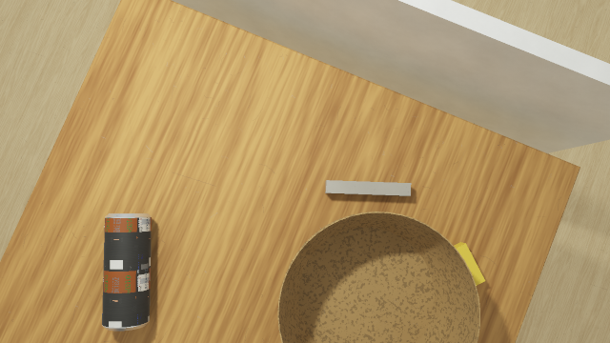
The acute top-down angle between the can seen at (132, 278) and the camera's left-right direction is 90 degrees.
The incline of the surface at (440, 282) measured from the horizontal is 68 degrees.
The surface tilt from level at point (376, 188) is 0 degrees.
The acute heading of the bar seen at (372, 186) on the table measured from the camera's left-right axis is 2 degrees.
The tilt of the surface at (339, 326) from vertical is 90 degrees.
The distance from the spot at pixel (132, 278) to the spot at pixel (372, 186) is 30.3 cm.
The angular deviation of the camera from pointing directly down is 4 degrees.
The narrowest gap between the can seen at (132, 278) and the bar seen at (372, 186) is 21.6 cm.
